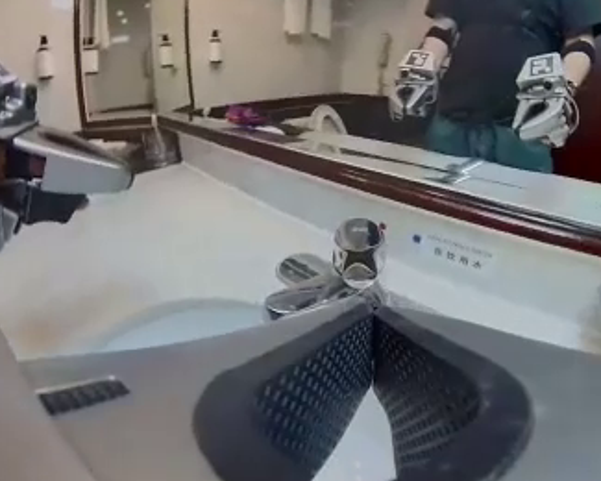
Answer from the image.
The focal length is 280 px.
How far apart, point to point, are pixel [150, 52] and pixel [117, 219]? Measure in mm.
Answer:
994
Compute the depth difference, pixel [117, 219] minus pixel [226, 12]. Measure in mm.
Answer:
-577
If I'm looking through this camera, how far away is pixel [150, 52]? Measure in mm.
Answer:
1089
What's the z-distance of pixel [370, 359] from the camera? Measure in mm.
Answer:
112
